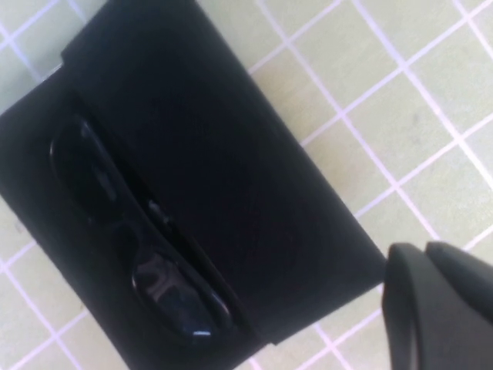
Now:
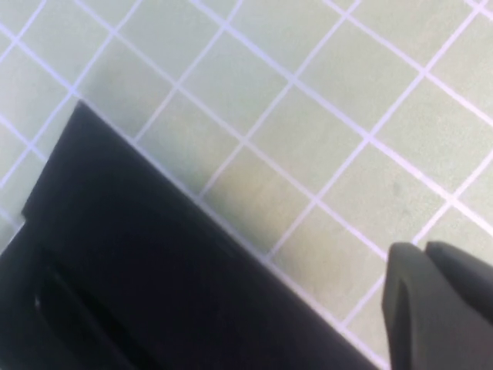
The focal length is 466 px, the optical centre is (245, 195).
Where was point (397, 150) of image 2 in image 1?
[425, 84]
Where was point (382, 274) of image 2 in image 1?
[383, 192]
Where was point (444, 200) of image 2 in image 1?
[453, 138]
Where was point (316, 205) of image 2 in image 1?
[340, 119]
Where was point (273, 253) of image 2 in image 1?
hidden
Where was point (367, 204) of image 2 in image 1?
[387, 128]
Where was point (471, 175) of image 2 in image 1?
[482, 121]
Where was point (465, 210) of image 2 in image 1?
[468, 150]
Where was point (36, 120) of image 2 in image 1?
out of view
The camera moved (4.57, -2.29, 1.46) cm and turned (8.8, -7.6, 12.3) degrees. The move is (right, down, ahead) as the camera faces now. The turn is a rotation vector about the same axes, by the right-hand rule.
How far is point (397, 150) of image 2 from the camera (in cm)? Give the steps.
In image 1: (425, 84)
Lens distortion: small
Corrected for the turn = (425, 84) rotated by (-8.8, 7.6, -12.3) degrees = (471, 110)
Parallax in x = 471 - 397 = 74 px
Pixels from centre = 471 - 245 = 226 px
Depth = (focal length * move right - pixels from centre * move ahead) / parallax = (466 * 4.57 - 226 * 1.46) / 74 = (2129.62 - 329.96) / 74 = 1799.66 / 74 = 24.3 cm
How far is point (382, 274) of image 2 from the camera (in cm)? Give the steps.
In image 1: (383, 192)
Lens distortion: small
Corrected for the turn = (383, 192) rotated by (-8.8, 7.6, -12.3) degrees = (458, 227)
Parallax in x = 458 - 382 = 76 px
Pixels from centre = 458 - 245 = 213 px
Depth = (focal length * move right - pixels from centre * move ahead) / parallax = (466 * 4.57 - 213 * 1.46) / 76 = (2129.62 - 310.98) / 76 = 1818.64 / 76 = 23.9 cm
